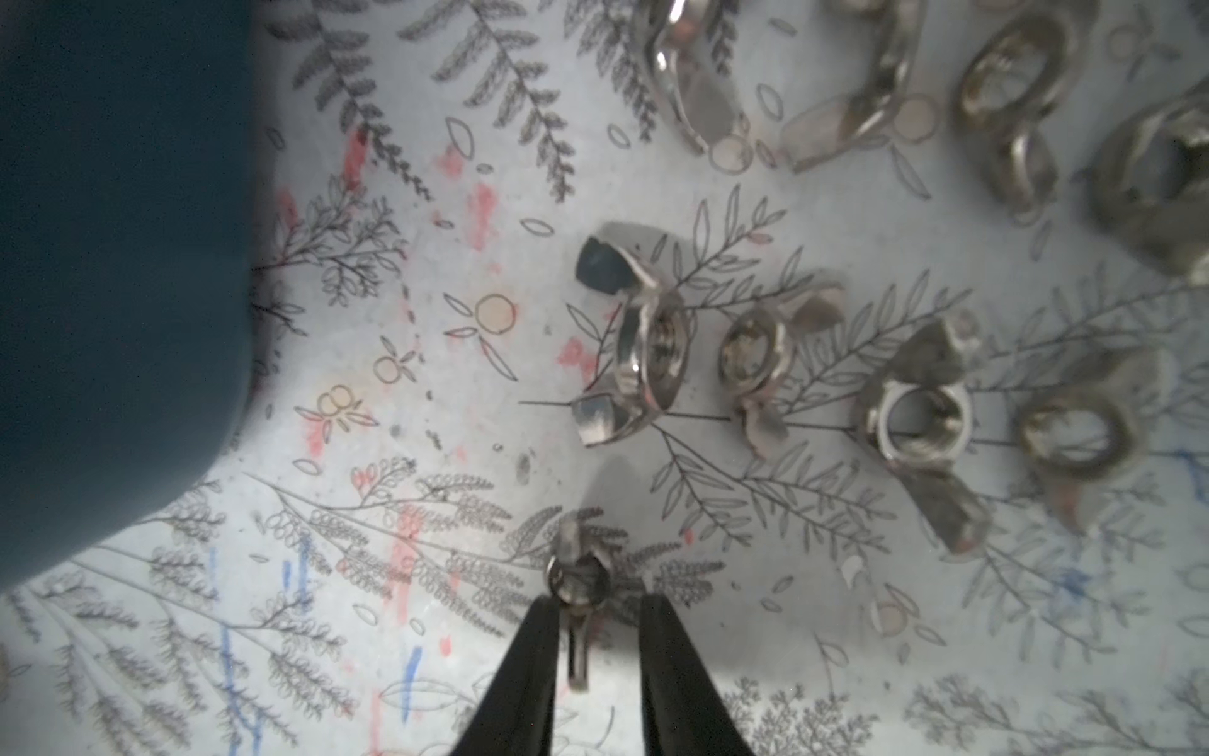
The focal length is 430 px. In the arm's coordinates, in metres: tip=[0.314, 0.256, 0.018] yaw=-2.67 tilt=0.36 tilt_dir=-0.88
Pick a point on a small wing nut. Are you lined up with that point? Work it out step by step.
Small wing nut: at (580, 583)
Spot straight below the gripper: (602, 614)
Gap right in the image: about -0.005 m
Gap up in the image: about 0.007 m
Image right, in the arm's axes = (cos(yaw), sin(yaw)) = (cos(-2.67), sin(-2.67)) = (-0.891, -0.454)
Image up, in the arm's axes = (-sin(yaw), cos(yaw)) = (0.454, -0.891)
Move = gap right * image right + gap up * image up = -0.005 * (-0.891, -0.454) + 0.007 * (0.454, -0.891) = (0.008, -0.004) m
Goal = tip + move = (0.314, 0.256) + (0.008, -0.004) = (0.322, 0.252) m
Length of the move = sqrt(0.008^2 + (-0.004)^2) = 0.009 m
Lined up (within 0.02 m)? 0.009 < 0.02, so yes
